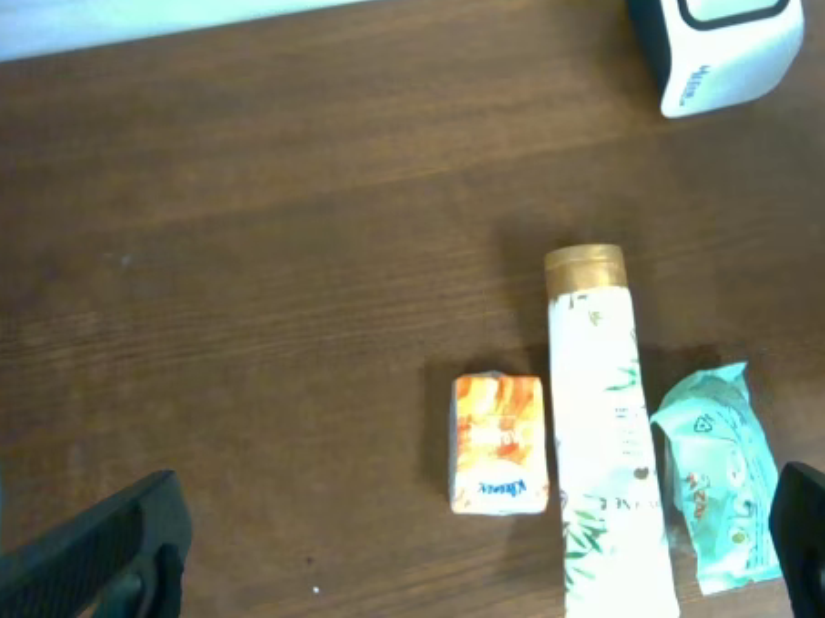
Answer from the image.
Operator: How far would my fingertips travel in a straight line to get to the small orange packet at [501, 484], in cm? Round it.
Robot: The fingertips are 25 centimetres from the small orange packet at [501, 484].
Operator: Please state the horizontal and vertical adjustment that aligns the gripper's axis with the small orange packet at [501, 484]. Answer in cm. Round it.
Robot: To line the gripper up with the small orange packet at [501, 484] in its own frame, it should move 1 centimetre to the right and 17 centimetres down.
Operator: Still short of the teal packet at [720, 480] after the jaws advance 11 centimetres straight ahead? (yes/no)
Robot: yes
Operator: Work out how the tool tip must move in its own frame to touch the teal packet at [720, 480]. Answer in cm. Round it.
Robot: Using the gripper's own axes, the move from the fingertips to the teal packet at [720, 480] is 13 centimetres to the right, 16 centimetres down and 17 centimetres forward.
